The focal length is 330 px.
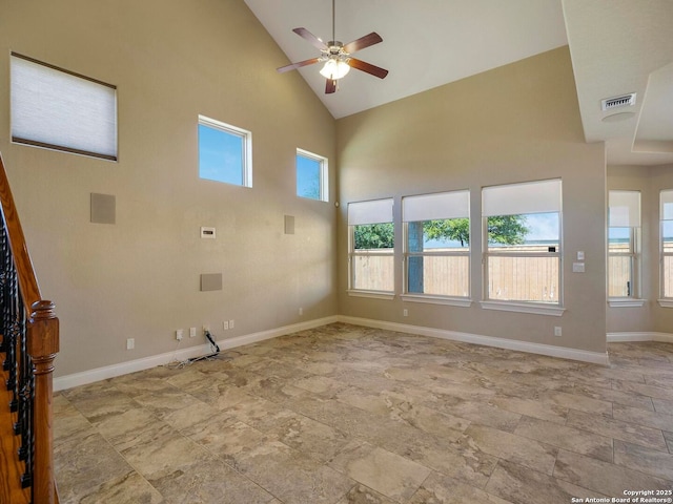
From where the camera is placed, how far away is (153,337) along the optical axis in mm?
4160

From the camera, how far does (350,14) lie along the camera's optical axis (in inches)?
195

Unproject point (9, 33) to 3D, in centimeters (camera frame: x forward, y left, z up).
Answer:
(317, 309, 208)

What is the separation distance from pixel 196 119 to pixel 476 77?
4258 mm

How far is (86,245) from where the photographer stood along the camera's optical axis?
3.63m

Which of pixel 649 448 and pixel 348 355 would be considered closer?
pixel 649 448

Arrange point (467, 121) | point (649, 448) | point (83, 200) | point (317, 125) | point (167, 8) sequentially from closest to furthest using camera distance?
point (649, 448) < point (83, 200) < point (167, 8) < point (467, 121) < point (317, 125)

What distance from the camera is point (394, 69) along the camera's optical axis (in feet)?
18.2

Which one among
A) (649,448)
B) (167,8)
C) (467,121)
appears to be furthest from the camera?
(467,121)

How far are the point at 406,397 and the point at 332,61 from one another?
3635 mm

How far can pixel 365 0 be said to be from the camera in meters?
4.74

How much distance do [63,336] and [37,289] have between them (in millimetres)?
2597

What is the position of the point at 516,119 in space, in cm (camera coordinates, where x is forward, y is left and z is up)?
(486, -262, 194)

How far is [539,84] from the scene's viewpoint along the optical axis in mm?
4660

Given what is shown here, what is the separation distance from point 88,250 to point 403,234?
15.1 feet

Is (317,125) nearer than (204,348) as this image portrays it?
No

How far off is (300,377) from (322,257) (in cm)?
310

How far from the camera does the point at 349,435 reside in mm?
2617

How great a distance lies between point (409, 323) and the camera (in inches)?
234

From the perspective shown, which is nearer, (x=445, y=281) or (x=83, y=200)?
(x=83, y=200)

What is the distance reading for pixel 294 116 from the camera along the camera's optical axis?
239 inches

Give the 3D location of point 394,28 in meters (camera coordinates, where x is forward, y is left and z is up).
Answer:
(4.97, -0.87, 3.32)

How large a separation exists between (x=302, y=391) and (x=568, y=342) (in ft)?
11.9
